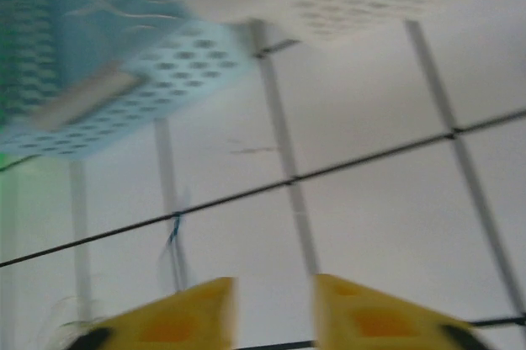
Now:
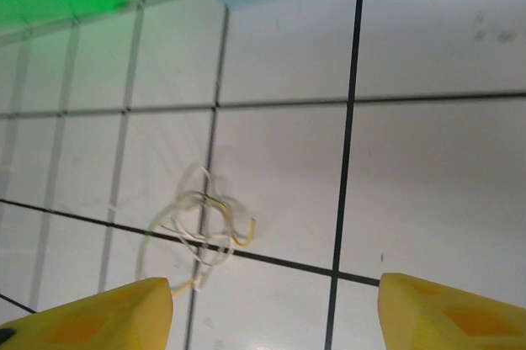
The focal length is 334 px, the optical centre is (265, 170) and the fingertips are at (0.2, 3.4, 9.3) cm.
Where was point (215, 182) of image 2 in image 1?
[91, 305]
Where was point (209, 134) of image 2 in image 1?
[78, 266]
